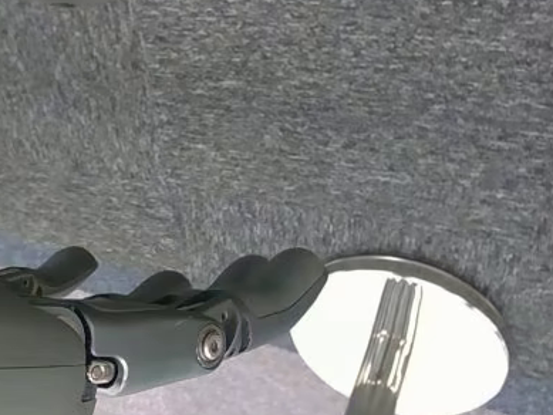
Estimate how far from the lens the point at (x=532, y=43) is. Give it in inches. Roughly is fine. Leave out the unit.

25

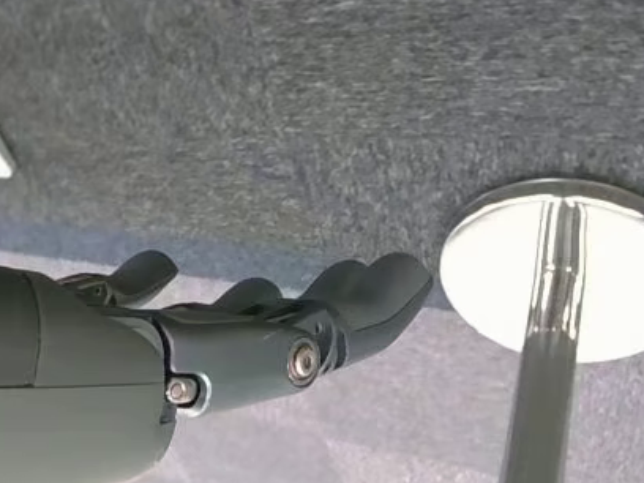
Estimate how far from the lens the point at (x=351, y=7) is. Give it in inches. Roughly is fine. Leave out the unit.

29

